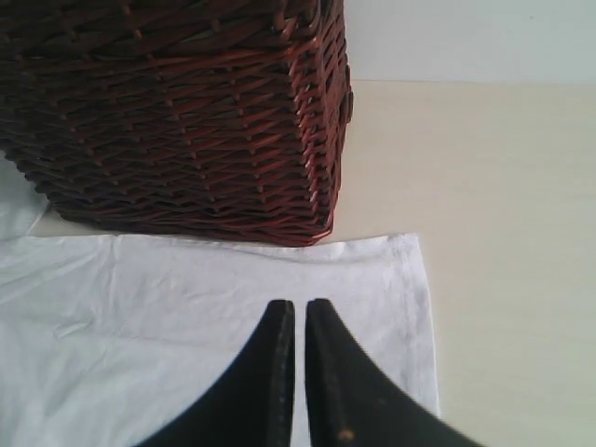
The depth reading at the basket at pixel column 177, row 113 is 0.304 metres.
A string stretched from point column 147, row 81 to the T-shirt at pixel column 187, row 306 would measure 0.200 metres.
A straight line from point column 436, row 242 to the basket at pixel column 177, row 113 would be 0.247 metres long.
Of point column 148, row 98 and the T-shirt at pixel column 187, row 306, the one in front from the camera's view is point column 148, row 98.
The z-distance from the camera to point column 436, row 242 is 0.409 metres.
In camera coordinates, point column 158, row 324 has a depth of 0.392 metres.
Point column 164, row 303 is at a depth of 0.403 metres.
